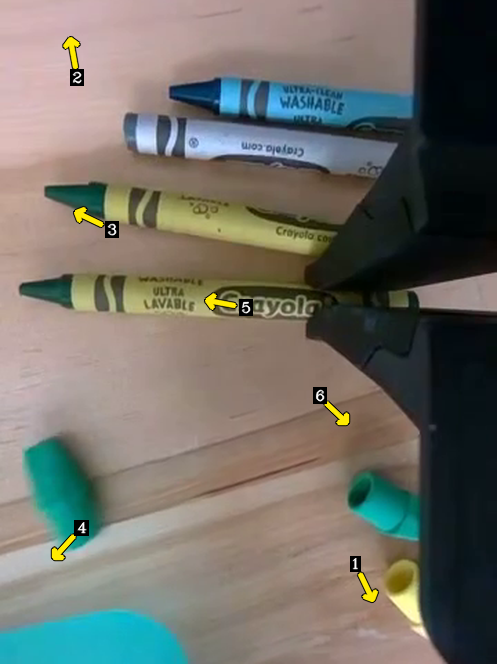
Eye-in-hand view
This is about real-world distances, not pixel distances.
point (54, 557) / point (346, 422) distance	7.5 cm
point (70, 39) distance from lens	10.4 cm
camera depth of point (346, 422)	10.7 cm
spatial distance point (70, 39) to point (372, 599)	15.1 cm
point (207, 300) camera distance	9.9 cm
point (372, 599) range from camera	10.7 cm
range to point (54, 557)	10.1 cm
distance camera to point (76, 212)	10.4 cm
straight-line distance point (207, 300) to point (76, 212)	3.7 cm
